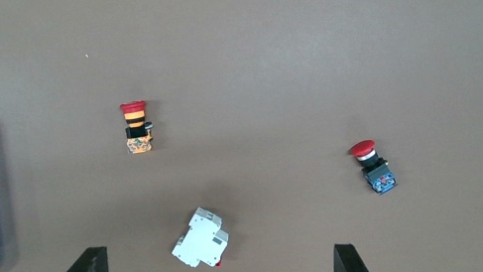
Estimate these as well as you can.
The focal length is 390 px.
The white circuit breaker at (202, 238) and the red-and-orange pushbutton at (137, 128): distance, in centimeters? 19.4
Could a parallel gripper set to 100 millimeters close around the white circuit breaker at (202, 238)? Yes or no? Yes.
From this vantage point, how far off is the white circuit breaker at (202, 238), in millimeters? 581
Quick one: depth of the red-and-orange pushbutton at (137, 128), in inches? 22.8
